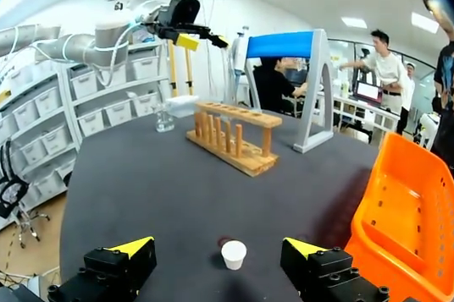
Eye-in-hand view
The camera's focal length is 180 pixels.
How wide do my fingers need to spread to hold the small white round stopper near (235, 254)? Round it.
about 0.02 meters
